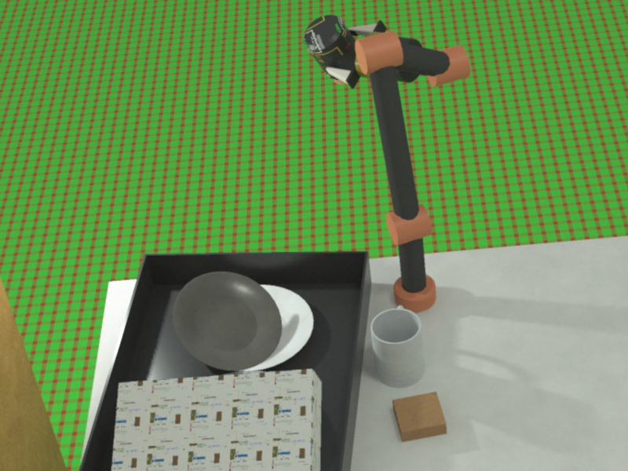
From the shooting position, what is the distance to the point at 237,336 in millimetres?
2331

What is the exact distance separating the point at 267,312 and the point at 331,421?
249 mm

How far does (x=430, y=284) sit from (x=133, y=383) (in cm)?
56.7

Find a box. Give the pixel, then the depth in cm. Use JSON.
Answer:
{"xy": [419, 417], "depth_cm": 216.6}

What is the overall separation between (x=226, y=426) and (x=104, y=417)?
0.885ft

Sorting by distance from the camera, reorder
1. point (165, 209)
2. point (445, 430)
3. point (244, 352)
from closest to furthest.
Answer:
point (445, 430)
point (244, 352)
point (165, 209)

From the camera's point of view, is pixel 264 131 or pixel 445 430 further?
pixel 264 131

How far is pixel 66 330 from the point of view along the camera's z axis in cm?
351.3

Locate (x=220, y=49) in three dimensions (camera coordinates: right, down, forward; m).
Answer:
(-0.301, -0.598, 4.446)

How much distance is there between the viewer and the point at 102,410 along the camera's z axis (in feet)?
7.210

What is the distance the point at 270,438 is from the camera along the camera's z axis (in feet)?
6.591

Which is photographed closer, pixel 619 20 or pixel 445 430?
pixel 445 430

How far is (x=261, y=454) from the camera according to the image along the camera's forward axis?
2002 mm

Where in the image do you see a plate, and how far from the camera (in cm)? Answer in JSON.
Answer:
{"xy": [227, 320], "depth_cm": 234.1}

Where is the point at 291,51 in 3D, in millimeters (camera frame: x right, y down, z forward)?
(-71, -583, 4389)

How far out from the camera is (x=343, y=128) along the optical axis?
404.3 centimetres

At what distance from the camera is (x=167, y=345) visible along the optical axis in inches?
93.79

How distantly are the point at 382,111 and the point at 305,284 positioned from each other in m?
0.415

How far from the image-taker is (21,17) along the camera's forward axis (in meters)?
4.739
